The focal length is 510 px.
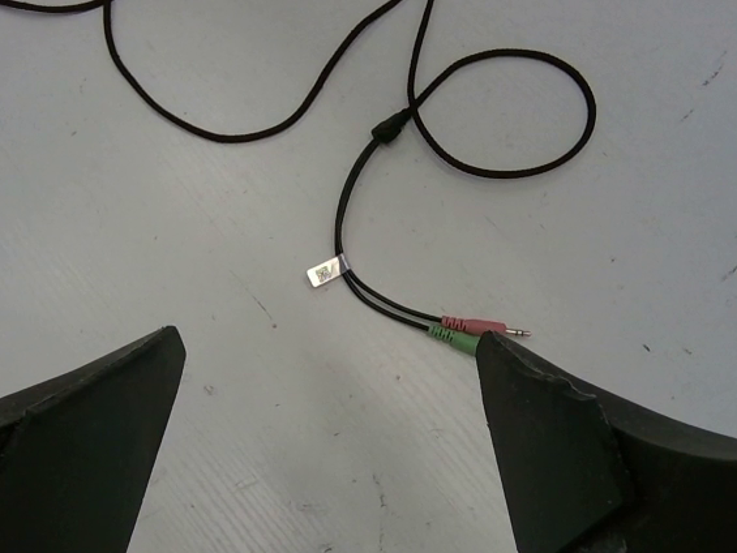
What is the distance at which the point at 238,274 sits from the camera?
0.289 meters

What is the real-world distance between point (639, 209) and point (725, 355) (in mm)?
92

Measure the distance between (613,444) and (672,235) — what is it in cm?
26.8

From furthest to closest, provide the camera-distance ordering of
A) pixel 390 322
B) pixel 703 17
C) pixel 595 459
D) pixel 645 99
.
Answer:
pixel 703 17
pixel 645 99
pixel 390 322
pixel 595 459

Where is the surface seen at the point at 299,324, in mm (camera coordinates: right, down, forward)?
(-38, 26, 280)

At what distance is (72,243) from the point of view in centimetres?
29.5

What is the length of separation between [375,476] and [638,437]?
0.655 ft

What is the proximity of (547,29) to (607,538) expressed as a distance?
34.9 centimetres

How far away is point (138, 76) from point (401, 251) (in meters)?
0.211

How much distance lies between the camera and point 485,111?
0.325m

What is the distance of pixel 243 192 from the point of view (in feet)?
1.004

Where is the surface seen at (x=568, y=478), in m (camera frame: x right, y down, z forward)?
(0.035, 0.036, 0.091)

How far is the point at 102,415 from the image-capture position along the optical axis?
0.100 m

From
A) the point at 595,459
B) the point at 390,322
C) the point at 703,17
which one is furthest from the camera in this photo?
the point at 703,17

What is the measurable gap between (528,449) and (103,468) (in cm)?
8.9

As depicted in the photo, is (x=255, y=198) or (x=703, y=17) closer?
(x=255, y=198)

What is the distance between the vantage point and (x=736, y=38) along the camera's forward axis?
0.345 metres

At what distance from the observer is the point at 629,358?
27.6cm

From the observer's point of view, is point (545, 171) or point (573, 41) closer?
point (545, 171)

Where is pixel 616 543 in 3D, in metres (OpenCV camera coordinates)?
(0.036, 0.039, 0.075)

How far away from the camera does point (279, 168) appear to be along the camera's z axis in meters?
0.311

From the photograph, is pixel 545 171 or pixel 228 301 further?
pixel 545 171

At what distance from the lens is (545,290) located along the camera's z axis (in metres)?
0.288
